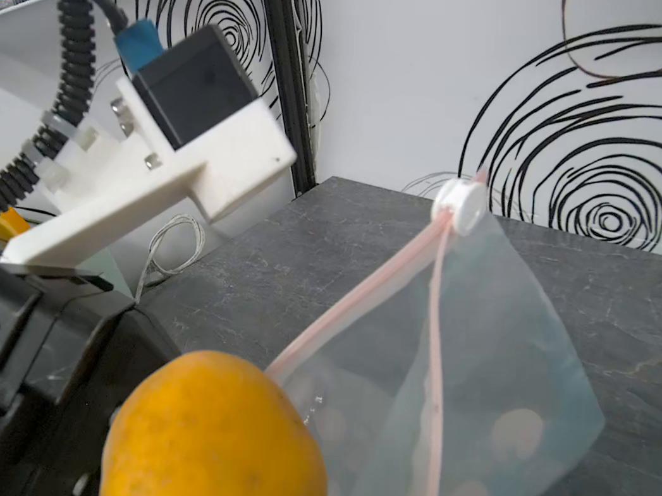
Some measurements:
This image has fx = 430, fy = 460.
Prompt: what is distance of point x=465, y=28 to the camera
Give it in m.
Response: 0.565 metres

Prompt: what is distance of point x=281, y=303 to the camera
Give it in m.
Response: 0.512 metres

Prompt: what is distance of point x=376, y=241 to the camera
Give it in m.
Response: 0.597 metres

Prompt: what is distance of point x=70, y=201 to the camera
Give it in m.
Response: 0.116 metres

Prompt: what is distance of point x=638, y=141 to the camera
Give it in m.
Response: 0.507 metres

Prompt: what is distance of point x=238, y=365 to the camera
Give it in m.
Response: 0.083 metres

